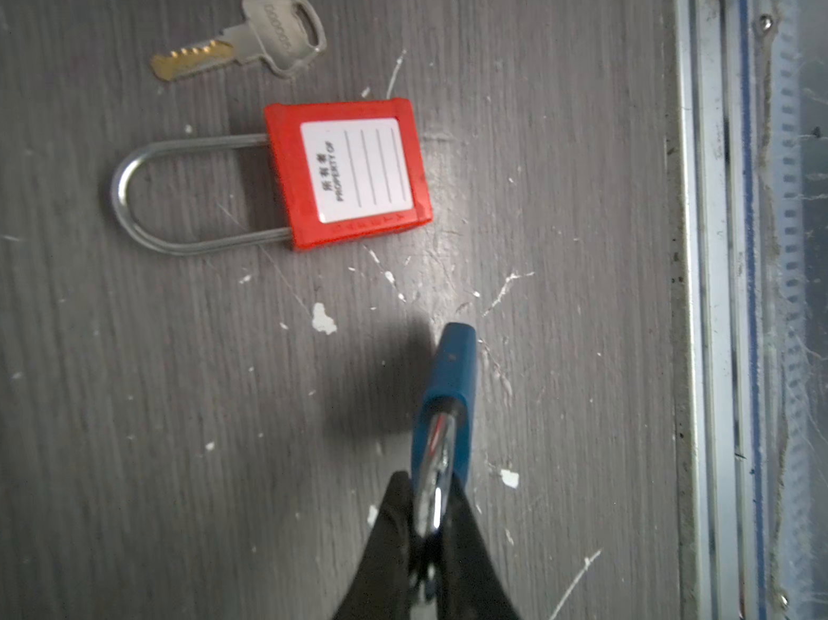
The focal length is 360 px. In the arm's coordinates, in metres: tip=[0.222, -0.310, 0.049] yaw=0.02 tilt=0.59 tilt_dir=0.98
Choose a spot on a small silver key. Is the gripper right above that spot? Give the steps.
Small silver key: at (280, 35)
Going straight down, the gripper lands at: (379, 438)
Offset right in the image: about -0.034 m
Offset up in the image: about 0.131 m
Image right, in the arm's axes = (cos(yaw), sin(yaw)) = (cos(0.02), sin(0.02)) = (1.000, 0.020)
Image up, in the arm's axes = (-sin(yaw), cos(yaw)) = (-0.020, 1.000)
Move = offset right * image right + offset up * image up = -0.034 * (1.000, 0.020) + 0.131 * (-0.020, 1.000) = (-0.037, 0.130) m
New position = tip + move = (0.222, -0.310) + (-0.037, 0.130) = (0.185, -0.180) m
Length of the move = sqrt((-0.037)^2 + 0.130^2) = 0.135 m
Lined up (within 0.02 m)? 0.135 >= 0.02, so no
